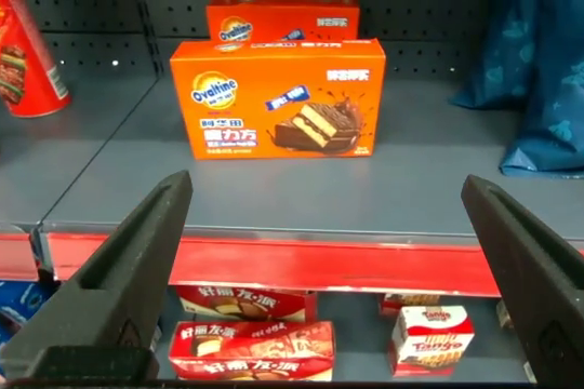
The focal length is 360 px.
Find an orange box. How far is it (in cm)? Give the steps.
Pixel: (280, 97)
Opposite edges: (179, 100), (379, 97)
Size in the image = √((379 - 179)² + (100 - 97)²) = 200 px
Actual size ≈ 18.1 cm
Depth = focal length · actual size / size in the image = 360 · 18.1 / 200 = 32.6 cm
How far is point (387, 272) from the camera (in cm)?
28.6
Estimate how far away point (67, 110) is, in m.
0.432
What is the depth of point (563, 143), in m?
0.313
